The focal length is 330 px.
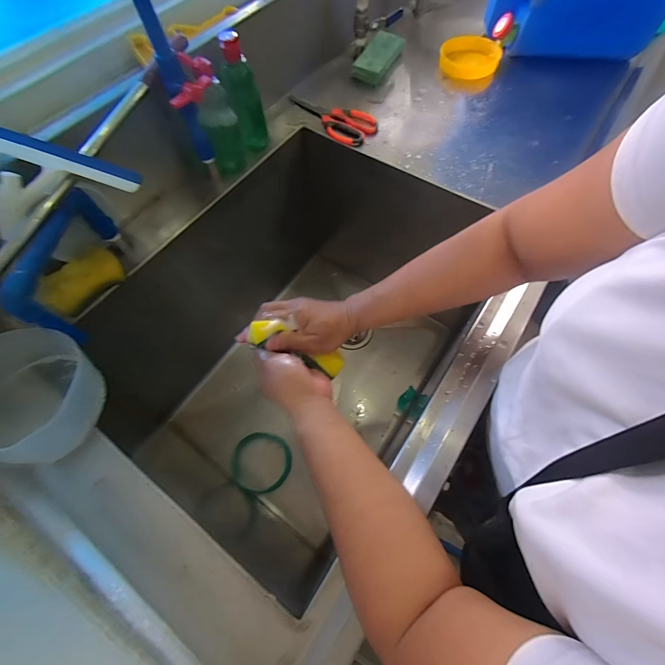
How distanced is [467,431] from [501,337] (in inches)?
5.14

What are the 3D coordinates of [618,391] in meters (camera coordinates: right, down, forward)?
(0.169, 0.035, 0.194)

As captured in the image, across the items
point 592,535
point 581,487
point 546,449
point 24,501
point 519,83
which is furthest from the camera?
point 519,83

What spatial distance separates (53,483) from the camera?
1.199ft

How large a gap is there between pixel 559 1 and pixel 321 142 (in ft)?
1.69

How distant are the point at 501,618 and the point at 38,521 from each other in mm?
441

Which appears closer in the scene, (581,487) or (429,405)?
(581,487)

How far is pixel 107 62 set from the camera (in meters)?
0.49

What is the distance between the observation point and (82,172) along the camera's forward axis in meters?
0.37

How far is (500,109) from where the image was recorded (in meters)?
0.65

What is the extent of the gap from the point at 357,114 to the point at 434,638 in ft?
2.48

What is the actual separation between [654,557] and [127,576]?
1.364 feet

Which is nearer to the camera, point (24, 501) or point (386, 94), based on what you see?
point (24, 501)

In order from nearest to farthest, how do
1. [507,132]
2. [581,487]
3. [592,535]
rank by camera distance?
[592,535] < [581,487] < [507,132]

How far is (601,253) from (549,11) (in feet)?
2.29

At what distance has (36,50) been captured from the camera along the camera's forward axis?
16.82 inches

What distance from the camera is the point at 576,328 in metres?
0.22

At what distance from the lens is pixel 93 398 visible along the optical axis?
399mm

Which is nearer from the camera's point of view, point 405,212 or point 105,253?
point 105,253

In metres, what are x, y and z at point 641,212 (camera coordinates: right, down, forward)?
(0.200, -0.077, 0.212)

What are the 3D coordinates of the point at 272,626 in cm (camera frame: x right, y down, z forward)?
(-5.6, 27.6, 30.7)

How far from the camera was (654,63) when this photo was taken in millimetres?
774

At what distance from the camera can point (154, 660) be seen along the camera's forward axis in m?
0.29
